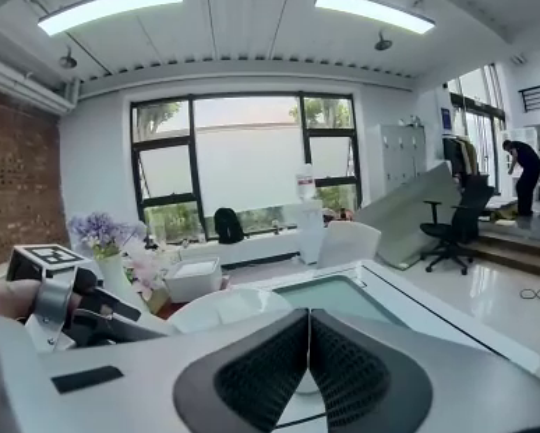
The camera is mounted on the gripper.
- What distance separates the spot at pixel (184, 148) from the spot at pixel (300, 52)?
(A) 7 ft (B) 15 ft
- A
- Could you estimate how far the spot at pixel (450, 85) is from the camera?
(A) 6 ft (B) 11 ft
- B
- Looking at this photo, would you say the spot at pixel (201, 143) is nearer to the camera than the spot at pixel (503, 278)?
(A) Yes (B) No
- B
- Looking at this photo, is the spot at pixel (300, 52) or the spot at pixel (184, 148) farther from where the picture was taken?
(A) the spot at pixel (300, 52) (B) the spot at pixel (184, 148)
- B
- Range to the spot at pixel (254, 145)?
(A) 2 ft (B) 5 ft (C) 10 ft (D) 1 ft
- C
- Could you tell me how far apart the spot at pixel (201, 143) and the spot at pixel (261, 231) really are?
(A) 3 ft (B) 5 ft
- B
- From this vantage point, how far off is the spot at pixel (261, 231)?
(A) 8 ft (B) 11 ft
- B
